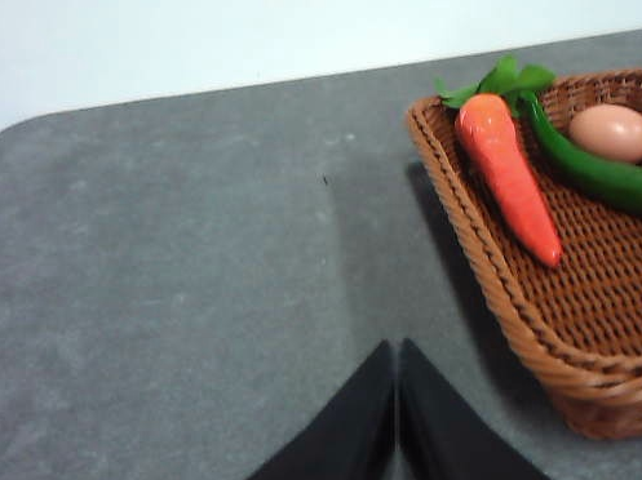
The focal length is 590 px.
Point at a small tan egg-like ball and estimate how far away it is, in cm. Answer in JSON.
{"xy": [610, 130], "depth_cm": 41.0}
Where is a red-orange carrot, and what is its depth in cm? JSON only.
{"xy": [486, 130], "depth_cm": 39.0}
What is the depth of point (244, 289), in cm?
36.9
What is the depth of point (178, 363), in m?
0.318
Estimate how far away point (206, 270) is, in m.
0.392
